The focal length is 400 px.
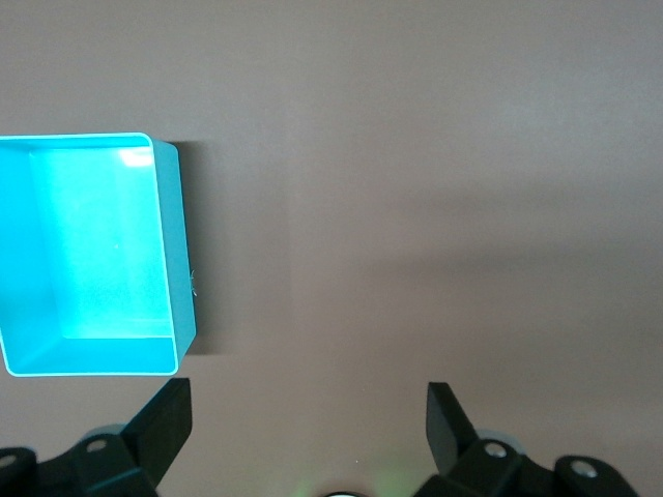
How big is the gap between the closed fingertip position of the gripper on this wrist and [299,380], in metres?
0.52

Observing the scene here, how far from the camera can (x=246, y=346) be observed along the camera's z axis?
65.2 cm

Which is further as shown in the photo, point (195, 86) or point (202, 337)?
point (202, 337)

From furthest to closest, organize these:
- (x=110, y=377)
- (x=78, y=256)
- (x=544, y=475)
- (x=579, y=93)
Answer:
(x=110, y=377) > (x=78, y=256) > (x=579, y=93) > (x=544, y=475)

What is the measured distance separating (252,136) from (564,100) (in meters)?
0.45

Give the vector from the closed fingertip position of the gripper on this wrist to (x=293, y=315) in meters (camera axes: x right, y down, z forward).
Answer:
(-0.055, 0.037, 0.474)

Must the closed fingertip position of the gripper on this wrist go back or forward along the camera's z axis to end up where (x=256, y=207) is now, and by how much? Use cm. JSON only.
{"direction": "forward", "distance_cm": 43.8}

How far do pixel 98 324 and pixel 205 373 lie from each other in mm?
190

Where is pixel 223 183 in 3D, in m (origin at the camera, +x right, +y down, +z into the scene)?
(-0.165, -0.103, 0.595)

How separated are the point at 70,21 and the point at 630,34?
0.76 metres

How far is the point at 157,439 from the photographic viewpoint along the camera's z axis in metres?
0.12

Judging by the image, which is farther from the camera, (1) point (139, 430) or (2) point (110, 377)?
(2) point (110, 377)

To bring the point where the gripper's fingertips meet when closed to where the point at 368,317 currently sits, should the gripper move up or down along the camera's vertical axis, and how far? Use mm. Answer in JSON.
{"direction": "down", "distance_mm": 40}

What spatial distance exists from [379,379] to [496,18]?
56.0cm

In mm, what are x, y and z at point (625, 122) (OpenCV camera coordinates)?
(413, -186, 566)

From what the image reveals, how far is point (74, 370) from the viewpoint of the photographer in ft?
1.88

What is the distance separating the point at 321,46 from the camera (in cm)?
55.0

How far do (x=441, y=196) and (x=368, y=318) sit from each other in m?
0.22

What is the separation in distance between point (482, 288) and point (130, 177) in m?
0.56

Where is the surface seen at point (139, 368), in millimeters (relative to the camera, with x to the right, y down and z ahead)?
(-279, 164, 569)

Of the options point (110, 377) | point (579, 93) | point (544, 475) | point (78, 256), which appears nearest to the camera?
point (544, 475)

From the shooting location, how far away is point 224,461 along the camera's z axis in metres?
0.70

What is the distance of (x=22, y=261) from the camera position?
58.6 cm

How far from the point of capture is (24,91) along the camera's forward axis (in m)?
0.57

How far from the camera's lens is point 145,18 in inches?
21.46

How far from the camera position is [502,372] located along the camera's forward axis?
0.66m

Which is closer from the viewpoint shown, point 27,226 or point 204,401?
point 27,226
